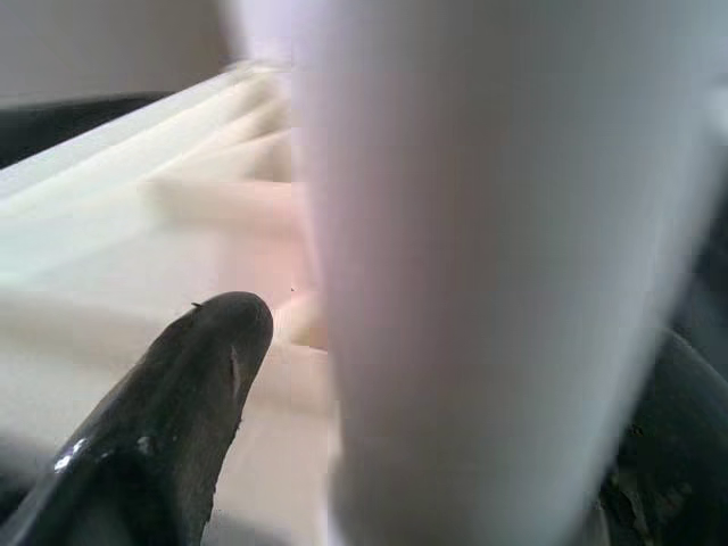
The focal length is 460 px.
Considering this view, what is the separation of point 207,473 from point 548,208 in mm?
61

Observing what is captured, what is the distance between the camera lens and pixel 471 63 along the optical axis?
0.053 meters

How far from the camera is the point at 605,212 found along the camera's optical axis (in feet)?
0.202

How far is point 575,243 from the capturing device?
6.0cm

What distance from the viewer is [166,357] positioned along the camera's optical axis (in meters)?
0.068

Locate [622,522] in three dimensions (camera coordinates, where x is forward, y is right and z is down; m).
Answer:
(0.068, 0.038, 0.038)

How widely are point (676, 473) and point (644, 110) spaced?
49 millimetres

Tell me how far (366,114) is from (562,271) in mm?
34

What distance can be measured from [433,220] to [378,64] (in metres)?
0.021

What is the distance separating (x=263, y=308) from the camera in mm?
94

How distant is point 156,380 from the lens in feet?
0.210

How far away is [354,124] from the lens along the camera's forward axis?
0.214 feet

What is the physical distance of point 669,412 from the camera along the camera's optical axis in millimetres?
61

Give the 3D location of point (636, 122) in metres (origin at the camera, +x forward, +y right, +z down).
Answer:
(0.063, 0.038, -0.020)

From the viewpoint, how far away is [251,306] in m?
0.089

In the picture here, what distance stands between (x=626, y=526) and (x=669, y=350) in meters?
0.028

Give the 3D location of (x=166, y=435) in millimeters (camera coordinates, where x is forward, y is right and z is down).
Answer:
(59, -25, 22)
